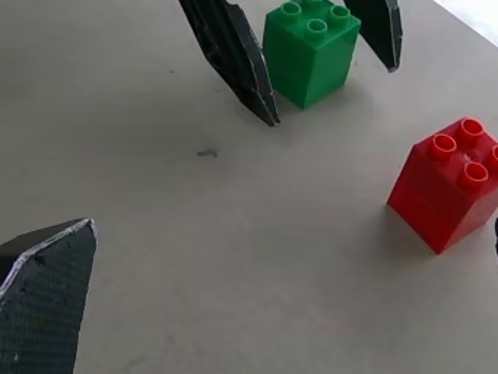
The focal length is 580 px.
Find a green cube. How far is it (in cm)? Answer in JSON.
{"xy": [311, 46], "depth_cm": 23.8}
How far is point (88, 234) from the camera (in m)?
0.098
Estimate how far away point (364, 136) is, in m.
0.249
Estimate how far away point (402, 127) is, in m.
0.256
